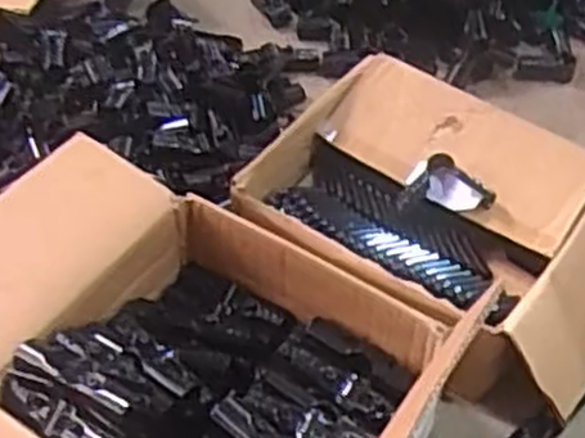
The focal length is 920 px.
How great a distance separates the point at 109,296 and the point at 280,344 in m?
0.179

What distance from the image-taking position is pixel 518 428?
91.6cm

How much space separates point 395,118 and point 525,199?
0.173 m

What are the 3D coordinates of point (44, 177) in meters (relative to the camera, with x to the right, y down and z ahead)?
(-0.251, -0.042, 0.939)

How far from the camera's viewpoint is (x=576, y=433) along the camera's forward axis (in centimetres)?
91.0

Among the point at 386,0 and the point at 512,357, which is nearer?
the point at 512,357

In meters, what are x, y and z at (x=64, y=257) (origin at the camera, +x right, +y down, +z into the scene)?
(-0.218, 0.037, 0.889)

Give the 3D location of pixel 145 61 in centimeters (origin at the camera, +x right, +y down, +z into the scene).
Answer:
(-19.1, -20.6, 120.1)

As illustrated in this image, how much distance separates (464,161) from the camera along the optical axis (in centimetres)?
104.1

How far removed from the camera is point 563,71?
1.288 metres

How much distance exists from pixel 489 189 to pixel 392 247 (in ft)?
0.432

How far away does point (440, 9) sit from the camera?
126.0cm

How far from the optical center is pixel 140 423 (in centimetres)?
77.6

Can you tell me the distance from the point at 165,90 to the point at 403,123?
31.5 cm

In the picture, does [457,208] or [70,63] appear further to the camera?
[70,63]

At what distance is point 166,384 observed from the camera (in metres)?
0.826

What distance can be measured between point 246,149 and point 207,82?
10.8 cm

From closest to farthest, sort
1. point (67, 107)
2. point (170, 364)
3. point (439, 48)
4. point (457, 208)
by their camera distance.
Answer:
1. point (170, 364)
2. point (457, 208)
3. point (67, 107)
4. point (439, 48)

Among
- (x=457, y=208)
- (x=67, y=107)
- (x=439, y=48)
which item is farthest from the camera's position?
(x=439, y=48)

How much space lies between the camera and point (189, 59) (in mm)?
1189

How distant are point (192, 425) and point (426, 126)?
0.436 meters

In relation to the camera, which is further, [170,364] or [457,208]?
[457,208]

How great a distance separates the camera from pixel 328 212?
1026 mm
